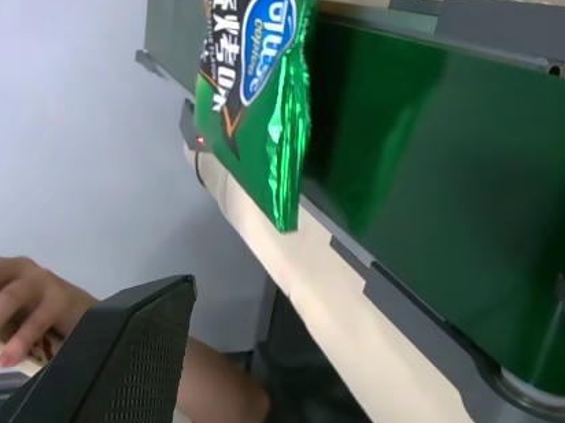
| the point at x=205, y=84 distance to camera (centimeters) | 29 |
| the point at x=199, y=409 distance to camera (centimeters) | 62 |
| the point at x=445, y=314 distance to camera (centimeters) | 15 |
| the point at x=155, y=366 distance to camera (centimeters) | 8 |
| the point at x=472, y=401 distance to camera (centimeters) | 13 |
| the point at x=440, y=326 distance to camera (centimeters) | 15 |
